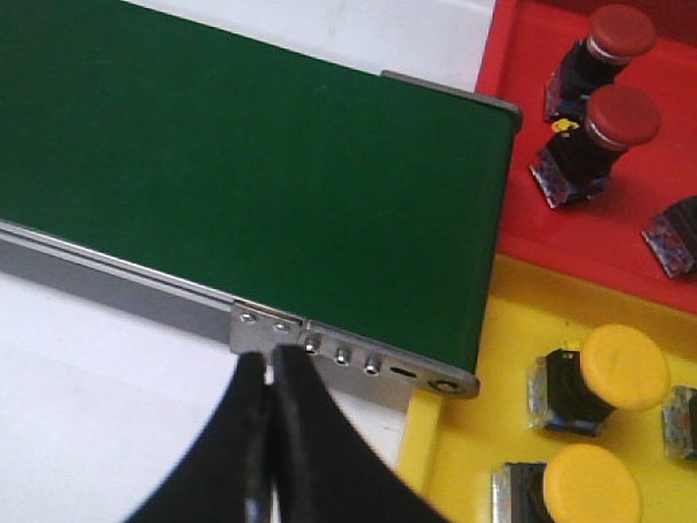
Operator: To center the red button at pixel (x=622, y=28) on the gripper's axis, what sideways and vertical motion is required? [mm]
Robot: right: 196 millimeters; up: 40 millimeters
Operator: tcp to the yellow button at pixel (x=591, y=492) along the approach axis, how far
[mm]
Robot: ~109 millimeters
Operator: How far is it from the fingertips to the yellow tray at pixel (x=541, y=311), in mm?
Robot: ~299 millimeters
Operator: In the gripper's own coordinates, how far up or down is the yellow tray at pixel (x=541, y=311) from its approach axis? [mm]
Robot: down: 108 millimeters
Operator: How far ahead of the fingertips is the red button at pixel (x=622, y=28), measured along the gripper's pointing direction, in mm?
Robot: ~296 millimeters
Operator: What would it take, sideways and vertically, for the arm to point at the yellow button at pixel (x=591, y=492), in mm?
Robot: right: 122 millimeters; down: 119 millimeters
